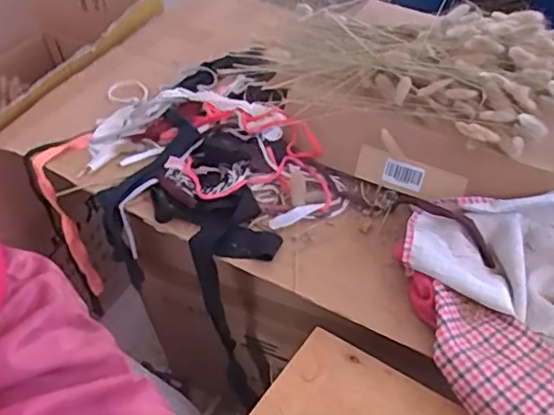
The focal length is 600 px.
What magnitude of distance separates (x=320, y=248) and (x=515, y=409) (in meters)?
0.279

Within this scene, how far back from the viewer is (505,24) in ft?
2.282

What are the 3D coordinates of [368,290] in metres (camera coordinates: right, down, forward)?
(0.100, 0.090, 0.647)

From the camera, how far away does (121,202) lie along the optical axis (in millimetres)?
760

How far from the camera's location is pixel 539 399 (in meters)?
0.502

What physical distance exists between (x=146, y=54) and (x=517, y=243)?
26.47 inches

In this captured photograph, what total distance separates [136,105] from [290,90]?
228 millimetres

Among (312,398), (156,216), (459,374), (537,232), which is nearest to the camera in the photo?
(459,374)

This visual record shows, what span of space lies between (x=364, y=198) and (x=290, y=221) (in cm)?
9.7

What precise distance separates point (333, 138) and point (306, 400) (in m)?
0.319

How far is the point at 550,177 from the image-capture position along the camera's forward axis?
63.7cm

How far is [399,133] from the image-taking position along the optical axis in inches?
27.39

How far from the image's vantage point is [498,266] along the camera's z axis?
0.624 meters

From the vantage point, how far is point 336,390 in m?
0.597

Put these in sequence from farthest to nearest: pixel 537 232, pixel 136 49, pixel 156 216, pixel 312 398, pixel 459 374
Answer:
pixel 136 49 → pixel 156 216 → pixel 537 232 → pixel 312 398 → pixel 459 374

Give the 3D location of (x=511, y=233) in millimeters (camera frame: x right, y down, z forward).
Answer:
(258, 29, 639)

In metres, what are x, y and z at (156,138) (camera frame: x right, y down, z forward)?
(-0.160, -0.093, 0.832)

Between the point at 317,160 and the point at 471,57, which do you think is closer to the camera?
the point at 471,57

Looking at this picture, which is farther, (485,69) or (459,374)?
(485,69)

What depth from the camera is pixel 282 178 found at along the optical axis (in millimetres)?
762

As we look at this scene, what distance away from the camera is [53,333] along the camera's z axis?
298 mm

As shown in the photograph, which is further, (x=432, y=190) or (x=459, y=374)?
(x=432, y=190)

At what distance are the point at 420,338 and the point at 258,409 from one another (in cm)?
17.5
